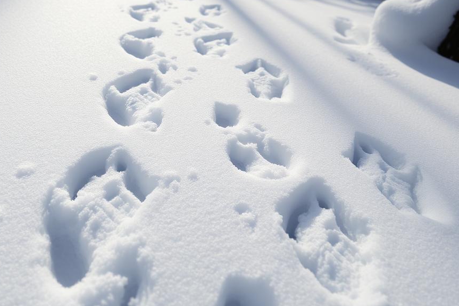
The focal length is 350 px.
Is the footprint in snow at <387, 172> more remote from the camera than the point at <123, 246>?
Yep.
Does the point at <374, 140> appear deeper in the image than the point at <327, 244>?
Yep.
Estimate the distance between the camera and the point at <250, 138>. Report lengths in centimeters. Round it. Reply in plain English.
The depth is 85 cm.
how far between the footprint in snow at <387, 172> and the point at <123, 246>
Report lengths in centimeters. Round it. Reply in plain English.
~62 cm
